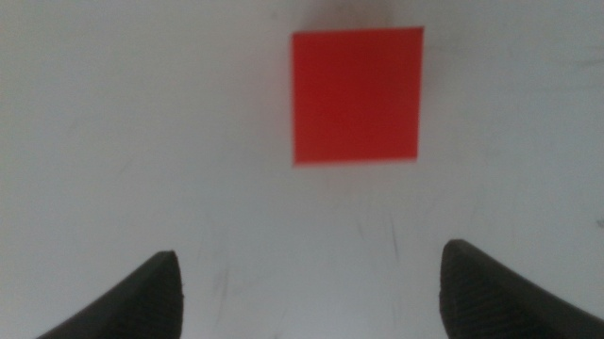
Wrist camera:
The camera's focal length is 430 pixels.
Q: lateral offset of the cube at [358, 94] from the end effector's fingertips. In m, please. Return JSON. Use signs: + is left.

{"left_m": -0.018}

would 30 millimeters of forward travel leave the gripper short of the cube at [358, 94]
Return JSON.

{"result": true}

